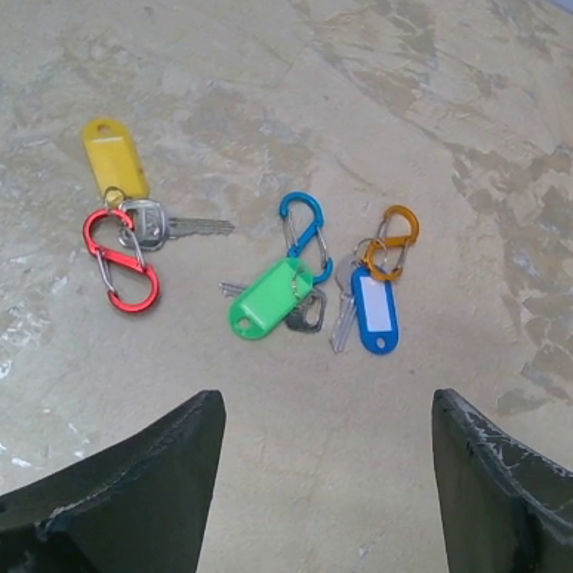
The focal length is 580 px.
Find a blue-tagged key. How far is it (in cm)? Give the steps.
Position in the image: (372, 295)
Opposite edges: (369, 273), (383, 355)
Size in the image = √((383 - 369)² + (355 - 273)²) = 83 px
Physical size ≈ 4.4 cm
Distance from the camera = focal length · physical size / size in the image = 580 · 4.4 / 83 = 30.7 cm
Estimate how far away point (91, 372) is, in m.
0.243
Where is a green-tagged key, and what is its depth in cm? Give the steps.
Position in the image: (283, 287)
Opposite edges: (234, 332), (304, 265)
Size in the image = √((304 - 234)² + (332 - 265)²) = 97 px
Physical size ≈ 4.7 cm
Distance from the camera = focal length · physical size / size in the image = 580 · 4.7 / 97 = 28.1 cm
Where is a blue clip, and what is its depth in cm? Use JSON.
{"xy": [296, 243], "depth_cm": 29.3}
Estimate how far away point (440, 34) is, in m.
0.392
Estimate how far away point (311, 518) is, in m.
0.257
